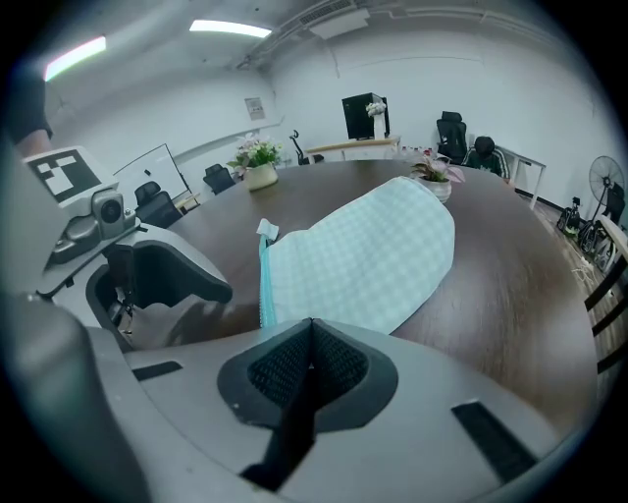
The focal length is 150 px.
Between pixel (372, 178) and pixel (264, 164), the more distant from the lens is pixel (264, 164).
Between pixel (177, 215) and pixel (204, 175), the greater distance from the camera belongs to pixel (204, 175).
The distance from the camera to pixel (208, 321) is 5.4 inches.
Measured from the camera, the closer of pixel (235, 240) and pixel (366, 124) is pixel (235, 240).
